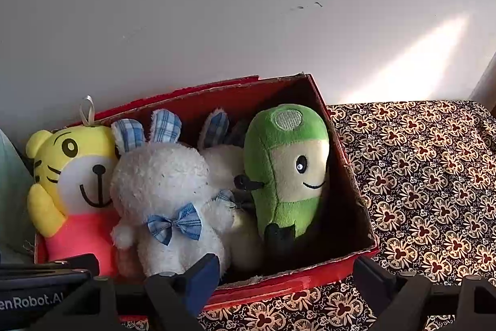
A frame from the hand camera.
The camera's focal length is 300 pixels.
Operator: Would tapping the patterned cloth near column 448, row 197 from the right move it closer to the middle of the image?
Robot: yes
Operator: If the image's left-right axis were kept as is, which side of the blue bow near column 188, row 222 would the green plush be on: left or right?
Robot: right
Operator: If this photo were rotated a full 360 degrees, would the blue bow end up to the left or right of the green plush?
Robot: left
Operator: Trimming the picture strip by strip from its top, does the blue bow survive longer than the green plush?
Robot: yes
